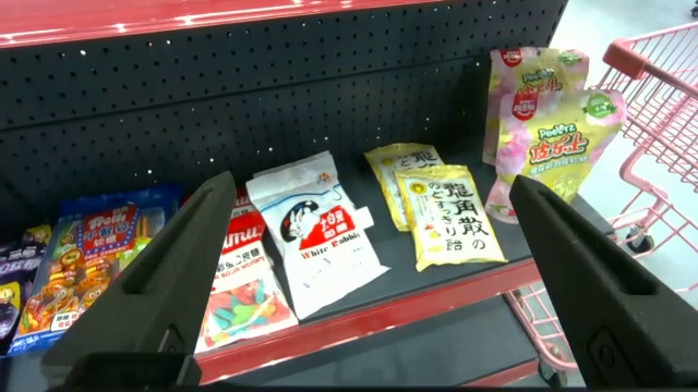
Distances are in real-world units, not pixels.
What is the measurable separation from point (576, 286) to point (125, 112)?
1.832ft

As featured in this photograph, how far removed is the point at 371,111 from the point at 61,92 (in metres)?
0.431

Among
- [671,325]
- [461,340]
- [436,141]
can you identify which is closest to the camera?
[671,325]

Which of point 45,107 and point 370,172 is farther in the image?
point 370,172

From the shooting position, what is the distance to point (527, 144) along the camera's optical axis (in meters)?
0.486

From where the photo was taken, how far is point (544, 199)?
0.110 m

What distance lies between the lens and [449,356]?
0.812 metres

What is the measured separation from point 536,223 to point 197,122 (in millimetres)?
518

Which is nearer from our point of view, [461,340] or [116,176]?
[116,176]

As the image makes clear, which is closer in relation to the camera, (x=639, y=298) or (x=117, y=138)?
(x=639, y=298)

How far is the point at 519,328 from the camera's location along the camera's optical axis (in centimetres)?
85.1

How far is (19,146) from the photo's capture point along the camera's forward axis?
18.82 inches

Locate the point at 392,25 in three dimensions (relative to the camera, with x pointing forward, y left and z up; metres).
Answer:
(0.515, -0.064, 0.257)

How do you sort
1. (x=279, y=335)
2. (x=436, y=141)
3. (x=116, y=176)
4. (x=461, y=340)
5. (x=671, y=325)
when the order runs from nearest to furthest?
(x=671, y=325), (x=279, y=335), (x=116, y=176), (x=436, y=141), (x=461, y=340)

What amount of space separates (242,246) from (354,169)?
25.7cm

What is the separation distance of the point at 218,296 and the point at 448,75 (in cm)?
49.4

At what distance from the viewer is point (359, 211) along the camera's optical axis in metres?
0.543

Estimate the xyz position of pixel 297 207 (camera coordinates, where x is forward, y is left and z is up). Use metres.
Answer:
(0.519, 0.073, -0.006)

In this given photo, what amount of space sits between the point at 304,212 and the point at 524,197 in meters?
0.415

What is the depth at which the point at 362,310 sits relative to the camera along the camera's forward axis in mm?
478

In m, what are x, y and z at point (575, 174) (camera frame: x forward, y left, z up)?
(0.523, -0.335, 0.042)

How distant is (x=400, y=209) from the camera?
564 mm

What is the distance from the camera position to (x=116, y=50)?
0.437 metres
